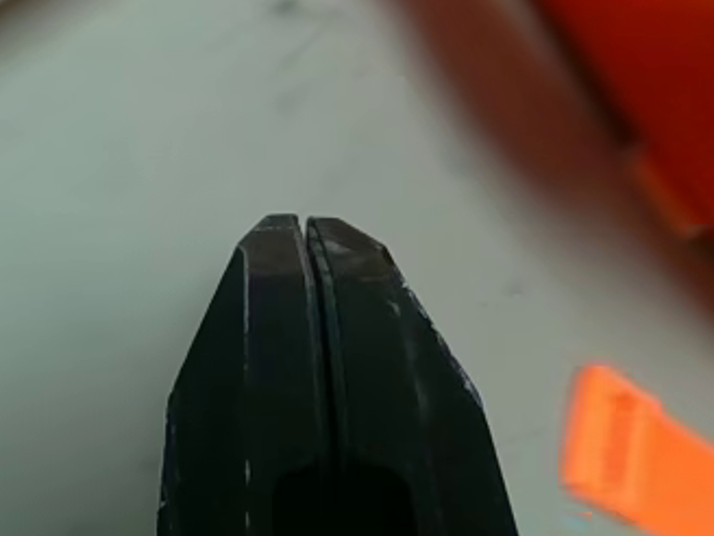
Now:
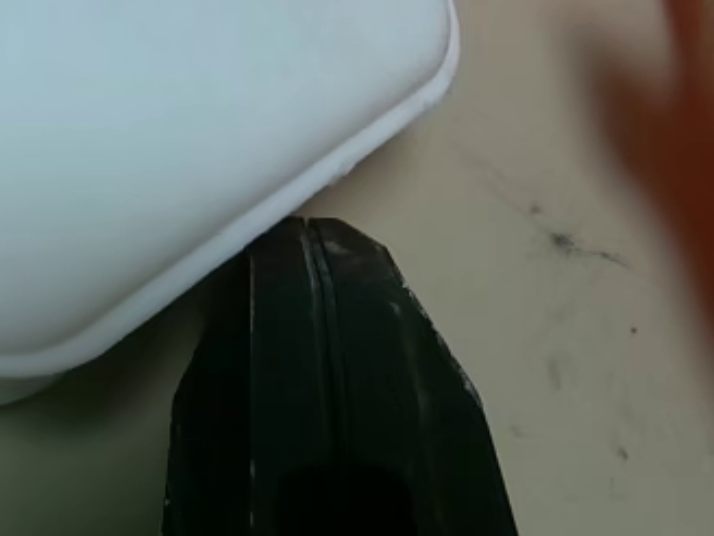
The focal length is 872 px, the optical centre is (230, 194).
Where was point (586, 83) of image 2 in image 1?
out of view
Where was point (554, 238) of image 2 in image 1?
[279, 4]
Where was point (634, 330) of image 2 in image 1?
[363, 74]
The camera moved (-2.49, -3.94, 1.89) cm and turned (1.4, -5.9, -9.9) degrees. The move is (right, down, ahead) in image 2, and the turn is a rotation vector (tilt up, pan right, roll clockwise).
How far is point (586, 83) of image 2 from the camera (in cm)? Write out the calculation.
Match in image 1: out of view, so can't triangulate
Depth ≈ 17.9 cm
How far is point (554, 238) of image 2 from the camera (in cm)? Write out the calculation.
Match in image 1: (279, 4)
Lens distortion: small
Without the rotation = (279, 4) rotated by (-1.4, 5.9, 9.9) degrees = (400, 43)
Disparity in y = 43 - 238 = -195 px
Pixels from centre = 43 - 194 = -151 px
Depth = (focal length * move down - pixels from centre * move ahead) / disparity = (872 * (-3.94) - (-151) * 1.89) / (-195) = (-3435.68 - (-285.39)) / (-195) = -3150.29 / (-195) = 16.2 cm
